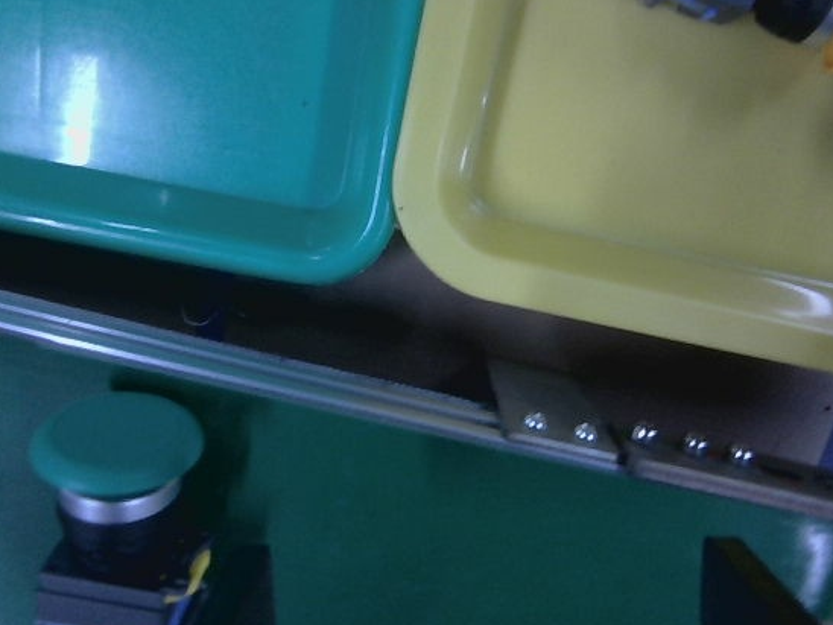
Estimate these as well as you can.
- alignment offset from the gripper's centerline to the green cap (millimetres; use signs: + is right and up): (-94, 18)
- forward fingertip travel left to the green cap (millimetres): 25
